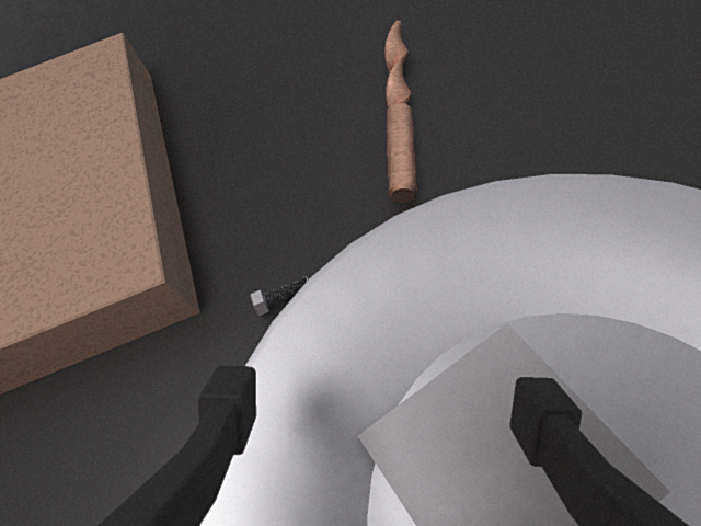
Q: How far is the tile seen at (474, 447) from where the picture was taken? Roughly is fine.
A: 143 millimetres
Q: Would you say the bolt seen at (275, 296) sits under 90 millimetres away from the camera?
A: no
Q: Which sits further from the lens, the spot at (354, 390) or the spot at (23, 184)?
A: the spot at (23, 184)
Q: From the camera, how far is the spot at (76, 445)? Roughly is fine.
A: 176 millimetres
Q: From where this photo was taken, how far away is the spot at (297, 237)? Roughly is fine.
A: 205 millimetres
